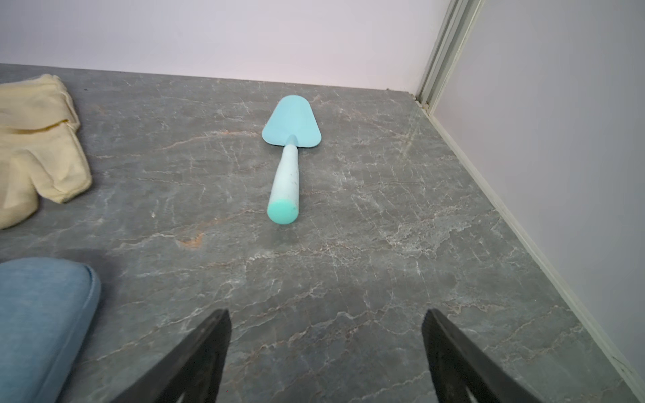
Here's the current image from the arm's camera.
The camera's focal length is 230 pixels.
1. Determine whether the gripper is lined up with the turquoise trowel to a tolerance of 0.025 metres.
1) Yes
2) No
2) No
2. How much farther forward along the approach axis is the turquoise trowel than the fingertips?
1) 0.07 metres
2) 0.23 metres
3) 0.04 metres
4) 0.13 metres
2) 0.23 metres
